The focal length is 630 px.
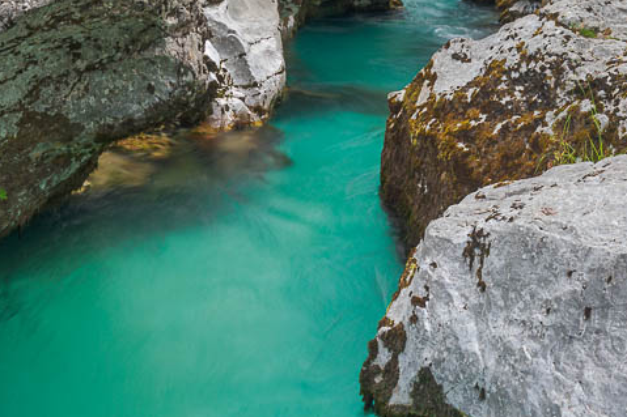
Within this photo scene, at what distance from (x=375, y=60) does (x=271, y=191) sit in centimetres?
682

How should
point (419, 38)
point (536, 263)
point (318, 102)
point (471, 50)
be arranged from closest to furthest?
point (536, 263)
point (471, 50)
point (318, 102)
point (419, 38)

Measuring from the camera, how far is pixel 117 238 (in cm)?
651

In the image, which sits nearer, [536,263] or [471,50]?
[536,263]

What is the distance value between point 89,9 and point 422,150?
10.5ft

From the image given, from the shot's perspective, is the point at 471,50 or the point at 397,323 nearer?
the point at 397,323

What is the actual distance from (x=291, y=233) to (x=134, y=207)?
1.82 metres

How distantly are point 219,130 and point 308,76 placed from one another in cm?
377

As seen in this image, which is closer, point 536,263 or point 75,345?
point 536,263

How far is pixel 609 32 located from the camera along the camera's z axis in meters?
5.13

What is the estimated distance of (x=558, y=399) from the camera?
3.24 meters

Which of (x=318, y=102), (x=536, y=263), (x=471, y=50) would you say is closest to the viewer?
(x=536, y=263)

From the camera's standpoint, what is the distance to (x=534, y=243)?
3464mm

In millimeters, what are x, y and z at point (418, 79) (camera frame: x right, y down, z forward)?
(1049, -1324, 6568)

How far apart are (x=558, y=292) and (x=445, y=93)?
2.98 meters

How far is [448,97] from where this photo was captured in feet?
19.2

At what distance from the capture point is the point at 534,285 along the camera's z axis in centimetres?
345

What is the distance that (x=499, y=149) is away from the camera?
16.6 ft

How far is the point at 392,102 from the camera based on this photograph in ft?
23.4

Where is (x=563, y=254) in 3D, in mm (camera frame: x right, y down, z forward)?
(1226, 221, 3336)

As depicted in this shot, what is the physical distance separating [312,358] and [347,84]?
795cm

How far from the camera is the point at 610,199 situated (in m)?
3.48

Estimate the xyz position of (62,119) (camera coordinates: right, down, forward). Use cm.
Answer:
(-211, -75, 510)
